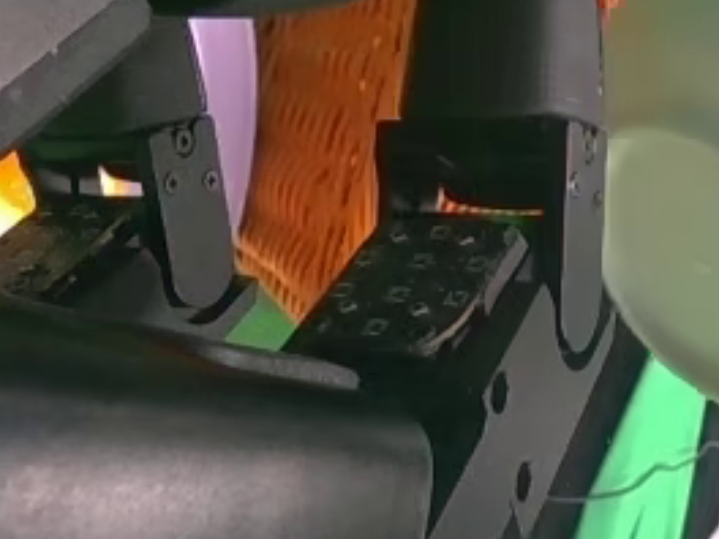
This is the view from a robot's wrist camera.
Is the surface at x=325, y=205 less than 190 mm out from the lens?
no
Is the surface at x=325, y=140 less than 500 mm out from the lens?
yes
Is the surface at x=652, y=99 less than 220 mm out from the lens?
no
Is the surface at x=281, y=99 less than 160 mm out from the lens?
no
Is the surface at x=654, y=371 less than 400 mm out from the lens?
no
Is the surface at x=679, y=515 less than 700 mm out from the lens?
no
